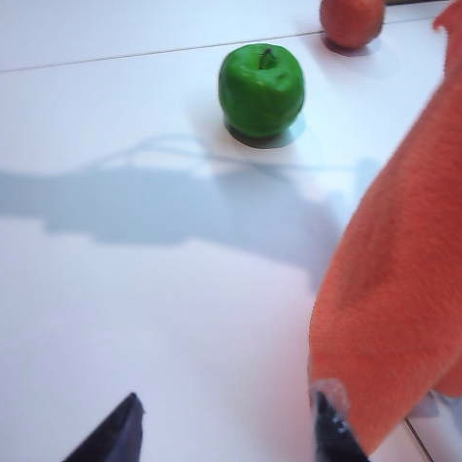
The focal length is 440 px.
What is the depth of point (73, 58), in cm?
45.8
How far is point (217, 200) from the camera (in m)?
0.379
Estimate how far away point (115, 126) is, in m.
0.413
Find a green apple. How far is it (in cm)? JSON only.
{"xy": [260, 88], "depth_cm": 37.1}
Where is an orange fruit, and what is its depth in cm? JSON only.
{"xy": [351, 19], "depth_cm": 47.7}
